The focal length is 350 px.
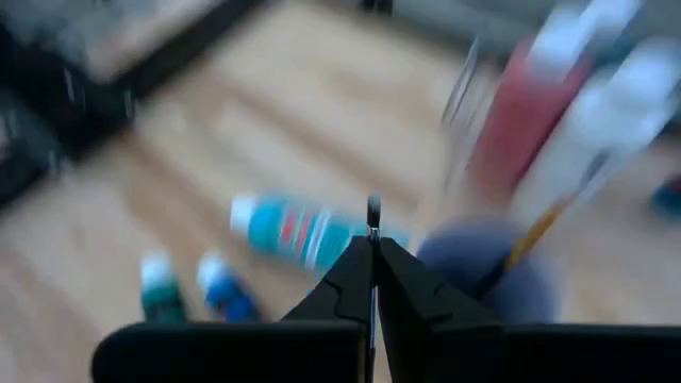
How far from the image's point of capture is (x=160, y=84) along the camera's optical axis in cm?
46.6

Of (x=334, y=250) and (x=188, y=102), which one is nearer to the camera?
(x=334, y=250)

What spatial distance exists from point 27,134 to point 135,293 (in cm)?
25.8

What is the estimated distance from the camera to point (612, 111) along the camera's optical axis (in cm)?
19.9

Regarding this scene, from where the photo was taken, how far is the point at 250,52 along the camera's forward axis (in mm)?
486

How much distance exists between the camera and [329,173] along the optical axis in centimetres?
37.4

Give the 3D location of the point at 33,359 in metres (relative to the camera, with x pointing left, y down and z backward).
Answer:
(0.280, 0.151, -0.313)

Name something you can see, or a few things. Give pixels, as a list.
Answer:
- thin brush (371, 213)

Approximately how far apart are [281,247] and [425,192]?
155mm

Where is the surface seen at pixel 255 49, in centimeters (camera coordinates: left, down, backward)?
(11.9, -20.4, -48.7)

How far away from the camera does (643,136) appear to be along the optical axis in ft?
0.649

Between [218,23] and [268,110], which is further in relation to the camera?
[218,23]

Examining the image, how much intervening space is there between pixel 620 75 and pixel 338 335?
9.29 inches

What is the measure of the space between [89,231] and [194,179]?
0.402 ft

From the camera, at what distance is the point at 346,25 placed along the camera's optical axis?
491 millimetres

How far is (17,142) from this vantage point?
1.376 ft

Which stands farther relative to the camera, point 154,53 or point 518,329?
point 154,53

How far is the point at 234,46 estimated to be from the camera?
496mm
